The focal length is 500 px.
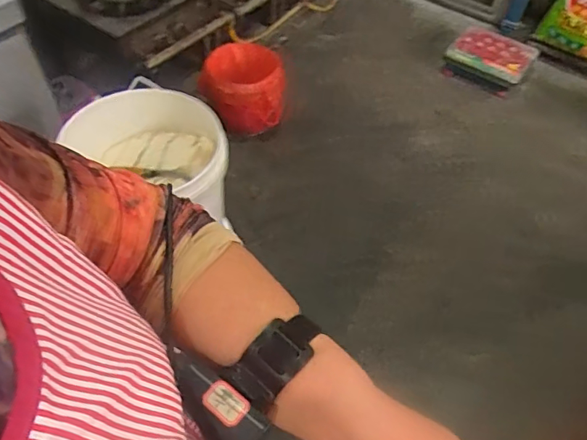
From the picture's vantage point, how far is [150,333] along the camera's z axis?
0.318 meters

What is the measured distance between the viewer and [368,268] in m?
1.668

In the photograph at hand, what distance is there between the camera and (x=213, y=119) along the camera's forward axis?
3.251 feet

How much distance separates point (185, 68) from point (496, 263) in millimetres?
1332

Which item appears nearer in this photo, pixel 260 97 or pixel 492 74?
pixel 260 97

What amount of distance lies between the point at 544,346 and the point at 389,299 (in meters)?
0.460

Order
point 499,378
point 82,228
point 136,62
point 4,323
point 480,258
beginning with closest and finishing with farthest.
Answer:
point 4,323 → point 82,228 → point 499,378 → point 480,258 → point 136,62

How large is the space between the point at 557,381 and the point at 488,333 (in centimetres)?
21.3

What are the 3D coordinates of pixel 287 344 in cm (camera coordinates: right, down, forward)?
(-0.4, 8.4, 33.2)

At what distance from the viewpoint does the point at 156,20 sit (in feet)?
5.853

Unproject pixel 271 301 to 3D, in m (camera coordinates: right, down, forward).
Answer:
(-0.015, 0.057, 0.350)

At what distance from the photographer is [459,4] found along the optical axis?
255.9cm

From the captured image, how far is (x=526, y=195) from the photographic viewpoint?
1794 millimetres

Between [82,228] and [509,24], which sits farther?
[509,24]

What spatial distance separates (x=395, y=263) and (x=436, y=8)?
164.7cm

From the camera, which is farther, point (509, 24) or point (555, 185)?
point (509, 24)

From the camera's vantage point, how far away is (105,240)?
1.056 feet

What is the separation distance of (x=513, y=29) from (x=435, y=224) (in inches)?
52.47

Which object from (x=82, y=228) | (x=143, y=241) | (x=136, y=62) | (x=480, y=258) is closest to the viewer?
(x=82, y=228)

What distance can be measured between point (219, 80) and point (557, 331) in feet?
4.523

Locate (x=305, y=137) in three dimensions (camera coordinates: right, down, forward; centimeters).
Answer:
(5.0, -34.0, 205.3)

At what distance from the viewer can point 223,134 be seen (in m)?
0.991

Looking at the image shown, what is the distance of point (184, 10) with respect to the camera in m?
1.795
